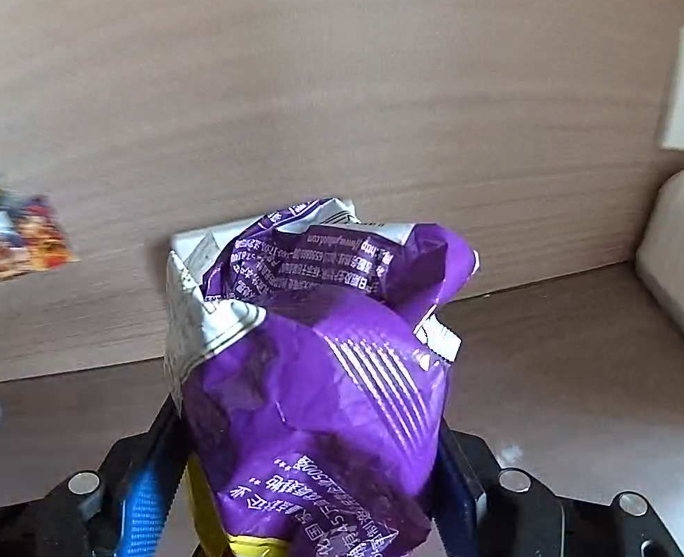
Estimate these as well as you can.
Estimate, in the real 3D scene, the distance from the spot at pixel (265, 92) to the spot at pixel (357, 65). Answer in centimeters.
4.1 centimeters
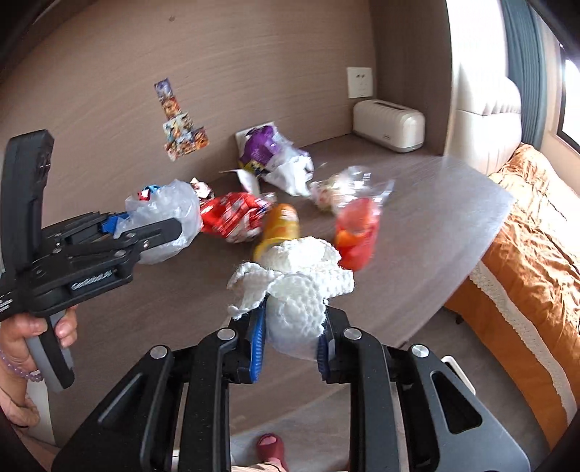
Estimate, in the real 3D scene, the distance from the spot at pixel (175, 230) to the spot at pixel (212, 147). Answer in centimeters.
29.0 centimeters
